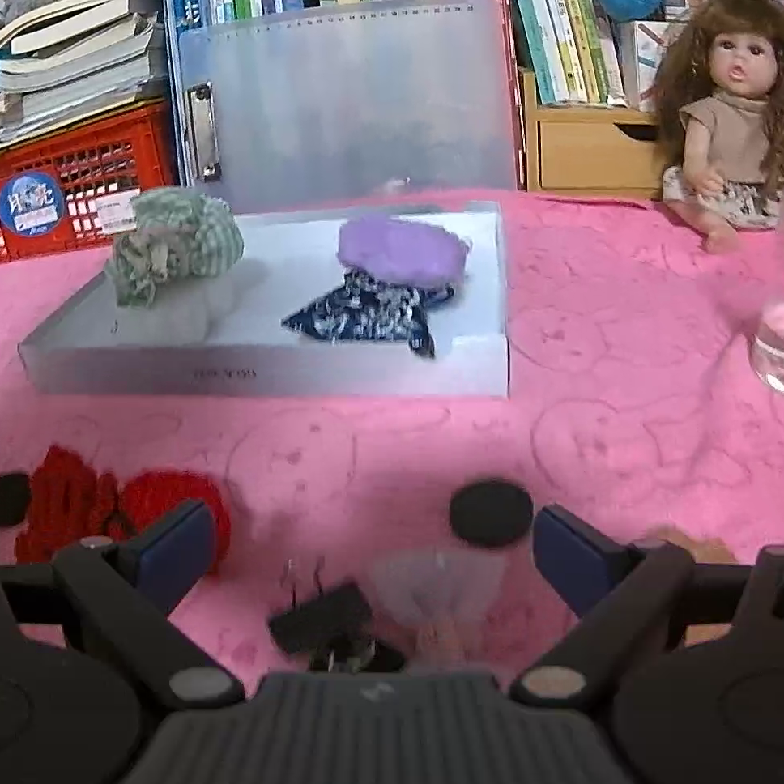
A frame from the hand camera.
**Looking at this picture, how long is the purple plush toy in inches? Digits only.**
3.0

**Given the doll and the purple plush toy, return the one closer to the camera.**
purple plush toy

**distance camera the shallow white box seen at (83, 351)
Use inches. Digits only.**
12.7

